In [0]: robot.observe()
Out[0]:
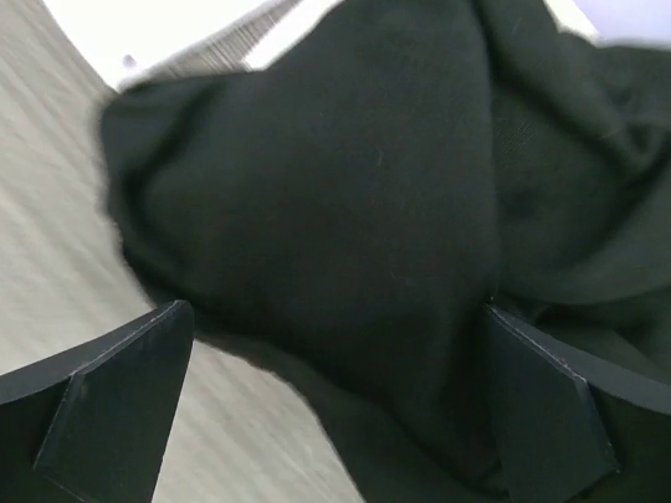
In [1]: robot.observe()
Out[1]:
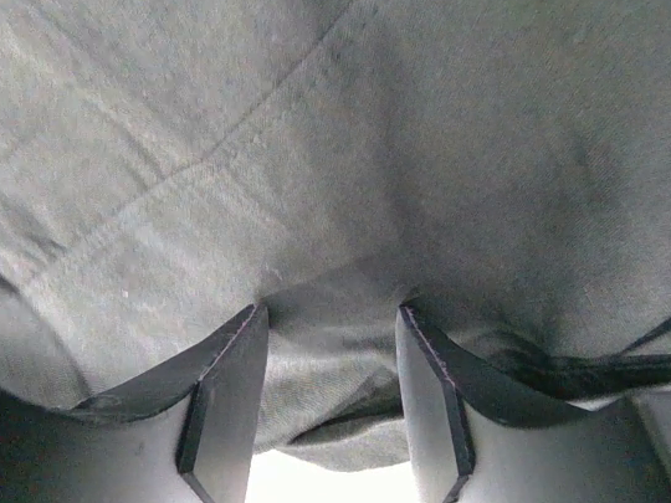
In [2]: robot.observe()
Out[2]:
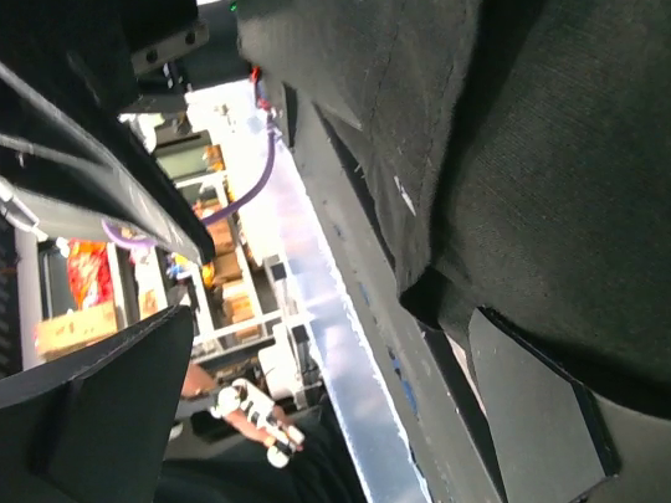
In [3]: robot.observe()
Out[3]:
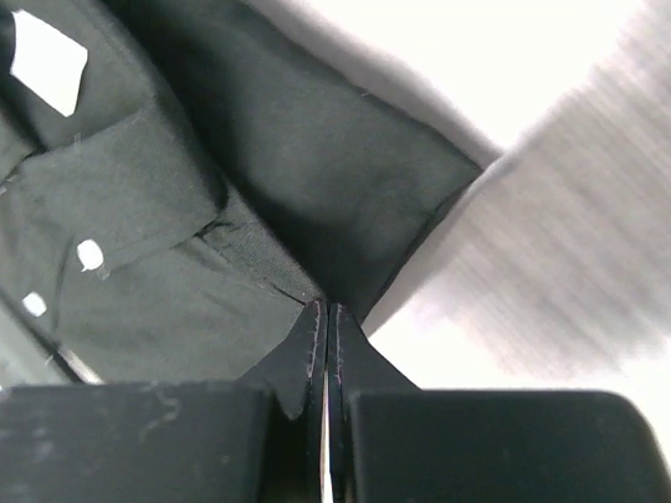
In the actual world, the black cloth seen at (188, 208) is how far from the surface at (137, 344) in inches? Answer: Approx. 3.4in.
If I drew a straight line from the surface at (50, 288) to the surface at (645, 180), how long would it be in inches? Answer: Approx. 9.9in.
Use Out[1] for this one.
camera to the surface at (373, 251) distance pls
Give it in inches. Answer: Approx. 5.0in.
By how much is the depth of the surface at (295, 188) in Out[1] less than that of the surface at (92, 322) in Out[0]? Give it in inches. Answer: 5.2in.
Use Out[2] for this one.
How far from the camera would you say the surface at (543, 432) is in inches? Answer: Approx. 3.8in.
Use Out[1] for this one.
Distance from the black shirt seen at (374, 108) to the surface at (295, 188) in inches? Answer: Approx. 1.1in.
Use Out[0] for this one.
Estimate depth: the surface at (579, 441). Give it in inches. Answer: Approx. 3.3in.
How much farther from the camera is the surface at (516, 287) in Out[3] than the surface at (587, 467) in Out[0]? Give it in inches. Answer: 2.9in.
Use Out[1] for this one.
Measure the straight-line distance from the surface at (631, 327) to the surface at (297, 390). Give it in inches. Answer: Approx. 3.9in.
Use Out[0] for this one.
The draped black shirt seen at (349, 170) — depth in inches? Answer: Approx. 5.5in.
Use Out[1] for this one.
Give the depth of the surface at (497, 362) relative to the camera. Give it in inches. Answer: Approx. 5.4in.
